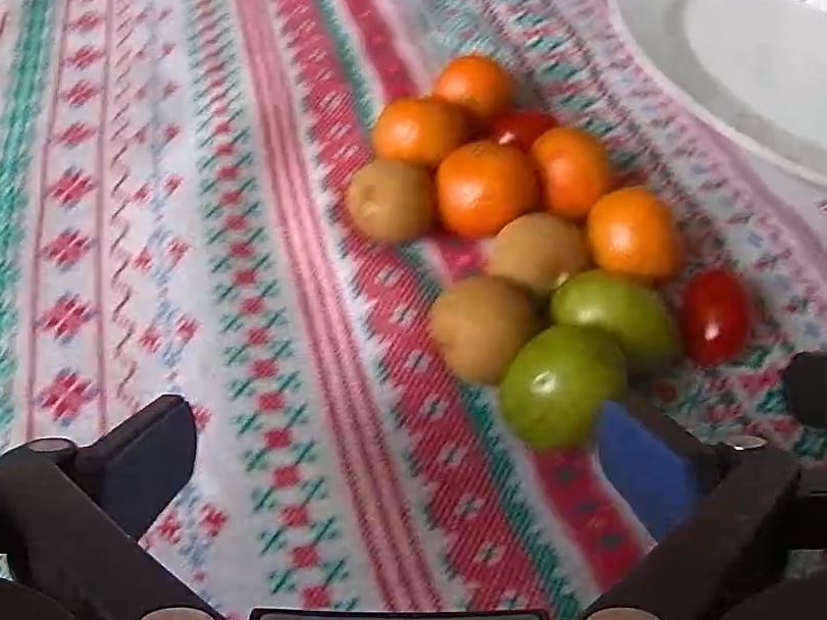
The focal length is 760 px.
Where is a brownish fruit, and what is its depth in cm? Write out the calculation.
Position in the image: (392, 196)
Edge pixels: (346, 201), (433, 201)
Apparent size = 433 - 346 = 87 px
Real size ~ 2.6 cm
Depth = focal length * real size / apparent size = 760 * 2.6 / 87 = 22.7 cm
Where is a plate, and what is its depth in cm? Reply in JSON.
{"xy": [777, 49], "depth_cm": 32.3}
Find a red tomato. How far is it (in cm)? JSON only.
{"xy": [715, 320], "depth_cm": 20.4}
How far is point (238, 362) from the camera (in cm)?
20.4
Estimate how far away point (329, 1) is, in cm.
33.6
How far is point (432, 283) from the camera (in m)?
0.227
